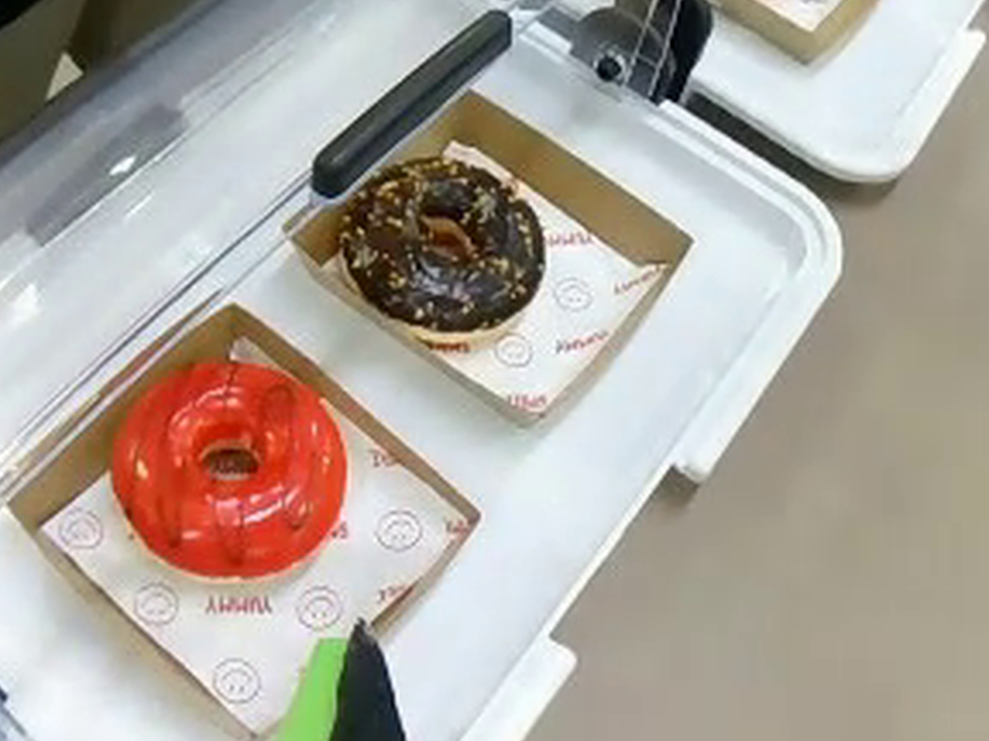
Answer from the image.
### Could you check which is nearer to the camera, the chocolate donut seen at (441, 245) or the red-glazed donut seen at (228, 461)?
The red-glazed donut is closer.

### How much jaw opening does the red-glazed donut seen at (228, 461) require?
About 9.3 cm across.

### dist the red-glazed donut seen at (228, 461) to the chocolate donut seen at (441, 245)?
About 15.2 cm, straight-line.

